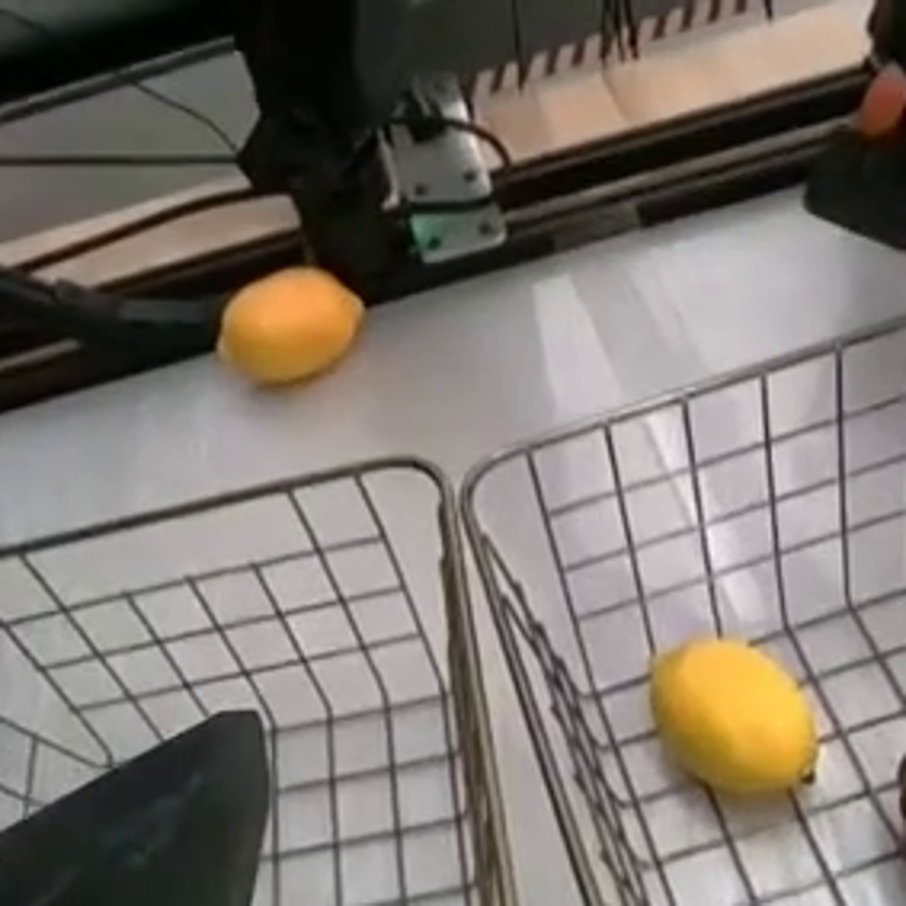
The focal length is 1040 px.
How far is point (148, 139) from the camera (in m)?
0.761
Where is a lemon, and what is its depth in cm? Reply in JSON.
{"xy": [734, 721], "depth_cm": 37.2}
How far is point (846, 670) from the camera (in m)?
0.421
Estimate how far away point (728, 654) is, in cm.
38.5
